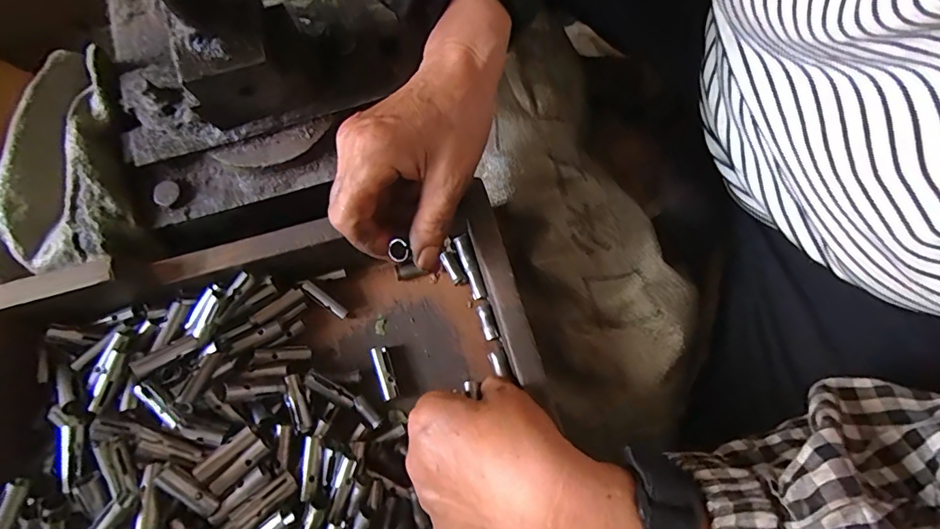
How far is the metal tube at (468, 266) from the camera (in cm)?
34.7
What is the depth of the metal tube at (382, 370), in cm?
32.9
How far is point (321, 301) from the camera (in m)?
0.33
